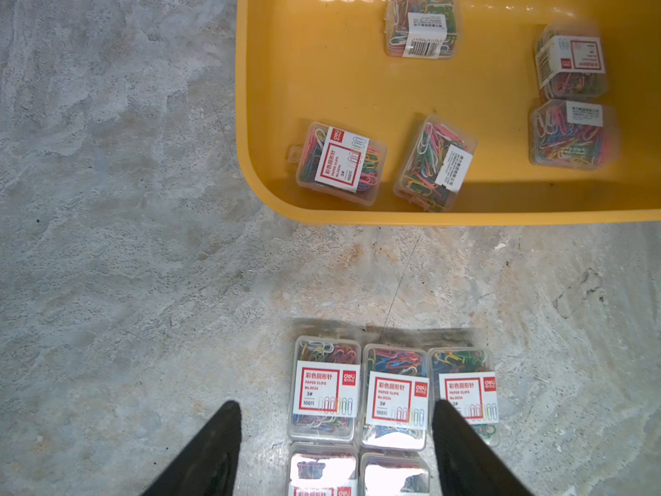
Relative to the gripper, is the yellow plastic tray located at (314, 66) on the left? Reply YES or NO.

YES

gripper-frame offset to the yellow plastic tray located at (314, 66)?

left 0.020 m, up 0.118 m, forward 0.255 m

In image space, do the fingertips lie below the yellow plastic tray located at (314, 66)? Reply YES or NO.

YES

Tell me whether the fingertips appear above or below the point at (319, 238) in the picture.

below

